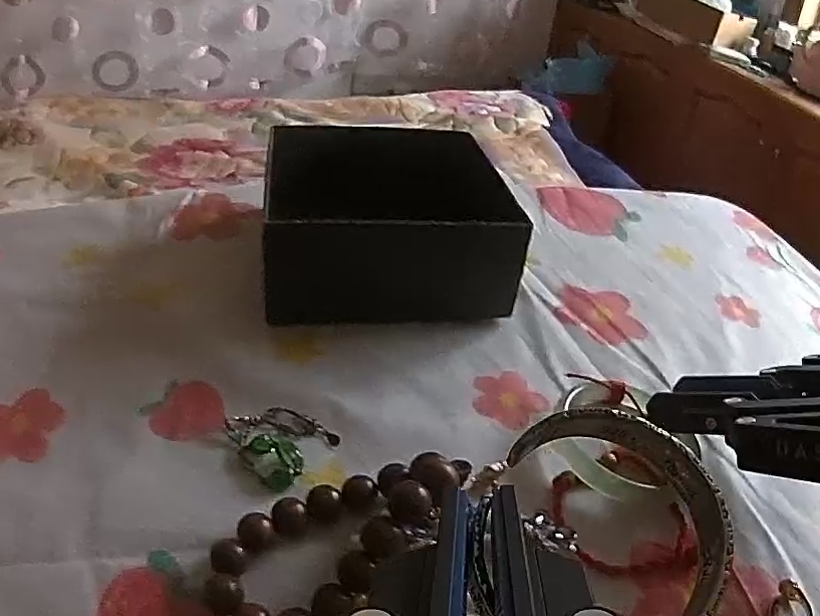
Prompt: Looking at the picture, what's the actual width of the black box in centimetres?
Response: approximately 12.3cm

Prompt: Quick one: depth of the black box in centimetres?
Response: approximately 26.8cm

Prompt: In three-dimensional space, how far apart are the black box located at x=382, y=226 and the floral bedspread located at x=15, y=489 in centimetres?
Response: approximately 19.4cm

